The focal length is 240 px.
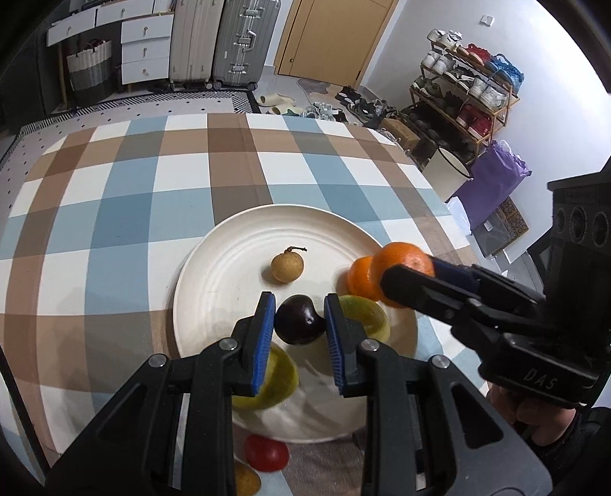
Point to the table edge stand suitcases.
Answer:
(244,40)

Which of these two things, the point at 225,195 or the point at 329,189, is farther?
the point at 329,189

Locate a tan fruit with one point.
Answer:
(246, 479)

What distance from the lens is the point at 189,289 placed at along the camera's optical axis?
0.625 ft

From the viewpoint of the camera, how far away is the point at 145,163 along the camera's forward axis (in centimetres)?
27.4

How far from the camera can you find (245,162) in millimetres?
333

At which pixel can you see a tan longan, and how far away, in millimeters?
(287, 263), 225 millimeters

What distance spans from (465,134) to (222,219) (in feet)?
6.03

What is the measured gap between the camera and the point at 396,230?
1.171 ft

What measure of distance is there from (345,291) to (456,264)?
0.26 metres

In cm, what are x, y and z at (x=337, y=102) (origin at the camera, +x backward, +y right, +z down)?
(-217.7, 35.1, -156.2)

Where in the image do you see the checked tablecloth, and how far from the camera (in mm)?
(114, 212), 219 mm

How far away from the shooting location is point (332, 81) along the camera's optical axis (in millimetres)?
2661

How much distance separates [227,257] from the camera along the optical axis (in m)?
0.23

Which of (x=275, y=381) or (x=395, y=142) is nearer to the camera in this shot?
(x=275, y=381)

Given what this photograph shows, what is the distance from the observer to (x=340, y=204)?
1.128 ft

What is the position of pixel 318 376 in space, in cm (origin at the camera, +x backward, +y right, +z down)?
(-20.1, 1.3, 12.3)

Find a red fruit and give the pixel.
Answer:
[266, 453]

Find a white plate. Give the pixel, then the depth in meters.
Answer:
(228, 259), 0.231 meters

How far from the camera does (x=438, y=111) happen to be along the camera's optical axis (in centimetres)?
144.9

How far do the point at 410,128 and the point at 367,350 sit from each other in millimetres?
2191

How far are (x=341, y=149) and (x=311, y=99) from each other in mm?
2045

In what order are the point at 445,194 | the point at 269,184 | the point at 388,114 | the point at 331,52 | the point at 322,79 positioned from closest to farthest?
1. the point at 269,184
2. the point at 445,194
3. the point at 388,114
4. the point at 331,52
5. the point at 322,79
